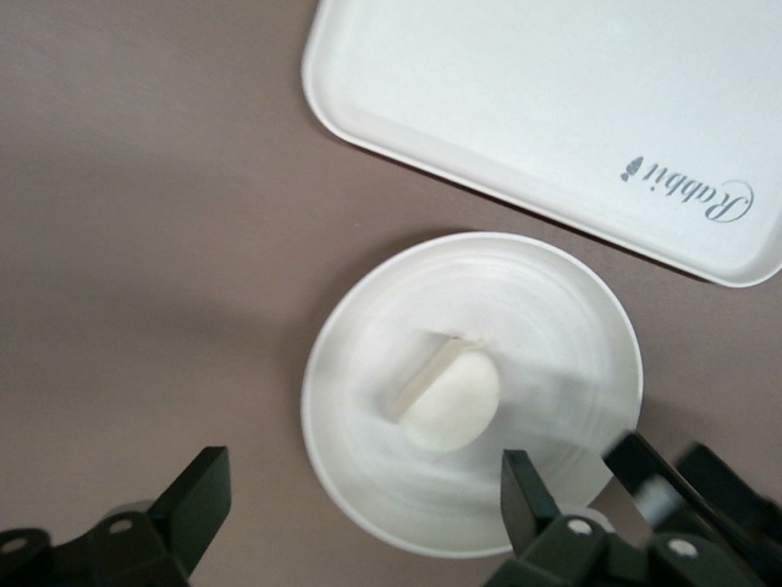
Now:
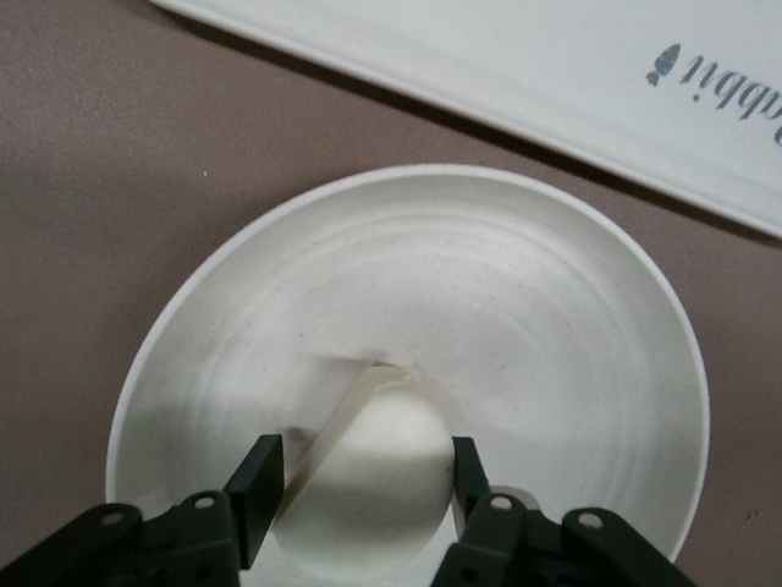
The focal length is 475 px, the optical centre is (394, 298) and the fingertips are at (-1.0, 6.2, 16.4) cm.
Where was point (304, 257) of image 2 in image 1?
[410, 275]
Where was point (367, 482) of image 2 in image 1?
[453, 399]
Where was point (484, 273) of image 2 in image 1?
[512, 289]
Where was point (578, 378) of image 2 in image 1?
[567, 356]
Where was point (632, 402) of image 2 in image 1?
[599, 373]
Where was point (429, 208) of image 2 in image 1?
[482, 251]
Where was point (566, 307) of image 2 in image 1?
[561, 312]
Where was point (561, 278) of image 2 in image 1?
[558, 295]
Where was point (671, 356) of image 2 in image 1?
[623, 347]
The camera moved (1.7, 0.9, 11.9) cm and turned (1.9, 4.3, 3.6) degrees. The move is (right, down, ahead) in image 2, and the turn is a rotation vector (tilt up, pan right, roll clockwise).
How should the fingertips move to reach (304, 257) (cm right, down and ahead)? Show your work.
Match in image 1: (410, 275)
Lens distortion: small
With the camera's turn undone = (410, 275) rotated by (-1.9, -4.3, -3.6) degrees = (373, 291)
Parallax in x = 373 - 304 = 69 px
Pixels from centre = 373 - 394 = -21 px
Depth = (focal length * move right - pixels from centre * move ahead) / parallax = (475 * 1.7 - (-21) * 11.9) / 69 = (807.5 - (-249.9)) / 69 = 1057.4 / 69 = 15.3 cm
Right of the camera = (x - centre x) * depth / focal length = (304 - 394) * 15.3 / 475 = -2.9 cm
Down from the camera = (y - centre y) * depth / focal length = (257 - 298) * 15.3 / 475 = -1.3 cm
Offset = (right, down, depth) - fingertips = (-2.9, -1.3, 15.3) - (-1.0, 6.2, 16.4) = (-1.9, -7.5, -1.1) cm
Between the fingers? no
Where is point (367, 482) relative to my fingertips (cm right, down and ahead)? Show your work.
Match in image 1: (453, 399)
Lens distortion: small
With the camera's turn undone = (453, 399) rotated by (-1.9, -4.3, -3.6) degrees = (424, 412)
Parallax in y = 412 - 482 = -70 px
Pixels from centre = 412 - 298 = 114 px
Depth = (focal length * move down - pixels from centre * move ahead) / parallax = (475 * 0.9 - 114 * 11.9) / (-70) = (427.5 - 1356.6) / (-70) = -929.1 / (-70) = 13.3 cm
Right of the camera = (x - centre x) * depth / focal length = (367 - 394) * 13.3 / 475 = -0.8 cm
Down from the camera = (y - centre y) * depth / focal length = (482 - 298) * 13.3 / 475 = 5.2 cm
Offset = (right, down, depth) - fingertips = (-0.8, 5.2, 13.3) - (-1.0, 6.2, 16.4) = (0.2, -1.0, -3.1) cm
Between the fingers? maybe
